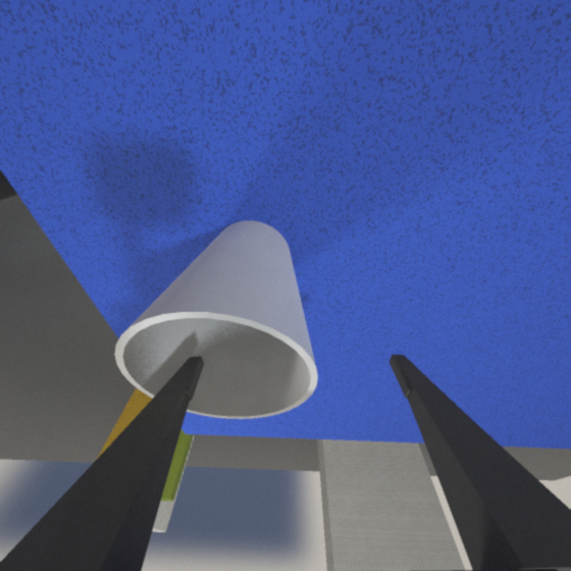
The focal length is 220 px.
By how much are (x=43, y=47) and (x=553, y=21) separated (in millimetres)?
241

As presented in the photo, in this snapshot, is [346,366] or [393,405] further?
[393,405]

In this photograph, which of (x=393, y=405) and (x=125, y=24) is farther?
(x=393, y=405)

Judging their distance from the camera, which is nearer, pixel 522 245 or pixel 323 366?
pixel 522 245

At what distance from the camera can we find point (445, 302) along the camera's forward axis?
0.209 meters

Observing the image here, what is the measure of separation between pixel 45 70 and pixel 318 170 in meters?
0.153

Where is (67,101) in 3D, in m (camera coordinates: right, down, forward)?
(-0.120, -0.102, 0.123)

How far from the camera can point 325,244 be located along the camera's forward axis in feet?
0.571

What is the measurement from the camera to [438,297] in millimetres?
205

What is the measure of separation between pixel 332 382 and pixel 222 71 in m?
0.325

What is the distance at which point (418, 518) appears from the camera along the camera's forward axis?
1.602 metres

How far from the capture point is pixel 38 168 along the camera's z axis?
145 mm

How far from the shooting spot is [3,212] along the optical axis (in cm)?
98.4

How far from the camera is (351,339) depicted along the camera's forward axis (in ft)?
0.808

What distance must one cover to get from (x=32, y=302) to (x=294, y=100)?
1.953 metres

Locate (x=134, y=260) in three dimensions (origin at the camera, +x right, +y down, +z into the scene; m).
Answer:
(-0.128, -0.021, 0.188)

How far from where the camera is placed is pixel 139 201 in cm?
15.7

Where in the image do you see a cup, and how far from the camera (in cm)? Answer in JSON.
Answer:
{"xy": [228, 349], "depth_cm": 15.2}
